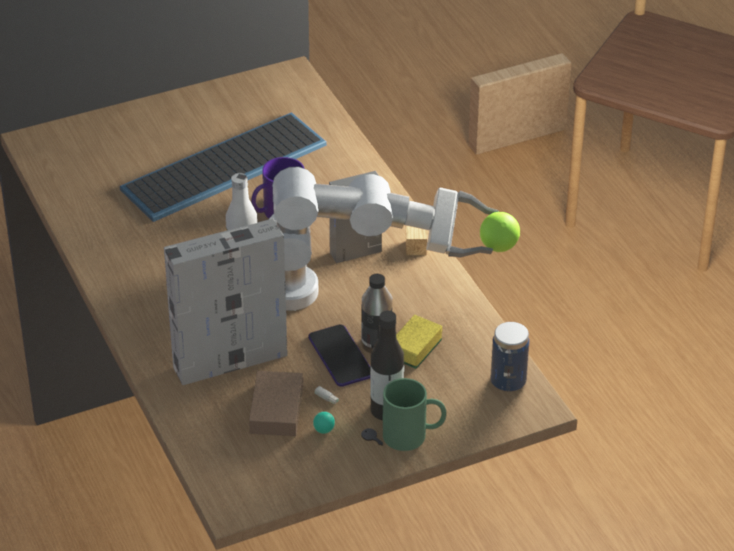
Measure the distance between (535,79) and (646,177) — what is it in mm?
411

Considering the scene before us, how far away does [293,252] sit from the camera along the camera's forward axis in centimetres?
393.9

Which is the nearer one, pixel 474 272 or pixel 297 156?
pixel 297 156

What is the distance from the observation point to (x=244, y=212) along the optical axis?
3997 mm

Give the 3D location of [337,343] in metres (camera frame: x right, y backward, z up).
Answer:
(-0.055, -3.946, -0.129)

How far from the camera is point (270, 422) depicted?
375.0 cm

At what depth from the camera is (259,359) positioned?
12.815 ft

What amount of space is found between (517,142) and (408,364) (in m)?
2.067

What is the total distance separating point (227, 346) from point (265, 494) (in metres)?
0.328

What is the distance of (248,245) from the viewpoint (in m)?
3.717

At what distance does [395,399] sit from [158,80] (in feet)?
3.735

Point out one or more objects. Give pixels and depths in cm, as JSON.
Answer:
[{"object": "key", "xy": [370, 435], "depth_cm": 376.6}, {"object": "bottle", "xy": [372, 309], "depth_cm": 386.3}]

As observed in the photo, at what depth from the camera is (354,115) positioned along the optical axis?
5976 millimetres

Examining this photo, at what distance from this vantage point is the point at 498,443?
147.94 inches

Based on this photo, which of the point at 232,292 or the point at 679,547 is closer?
the point at 232,292

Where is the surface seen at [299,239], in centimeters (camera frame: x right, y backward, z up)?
(-12.8, -391.9, 6.7)

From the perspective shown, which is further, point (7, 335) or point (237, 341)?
point (7, 335)

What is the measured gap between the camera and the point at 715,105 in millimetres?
5240
